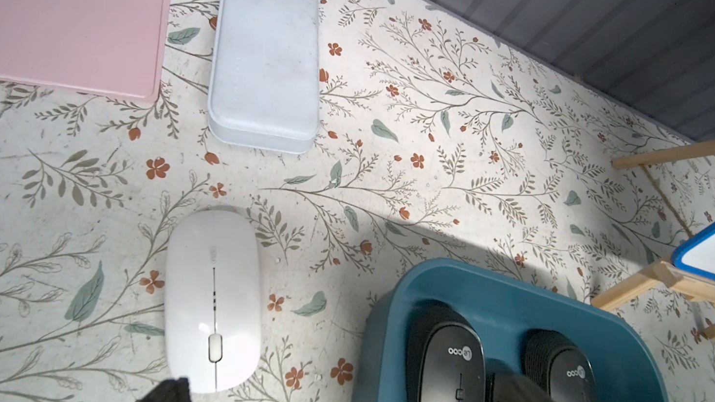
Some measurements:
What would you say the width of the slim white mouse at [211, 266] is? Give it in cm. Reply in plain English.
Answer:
Somewhere near 5.7 cm.
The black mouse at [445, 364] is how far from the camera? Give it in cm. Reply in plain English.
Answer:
23.8 cm, roughly.
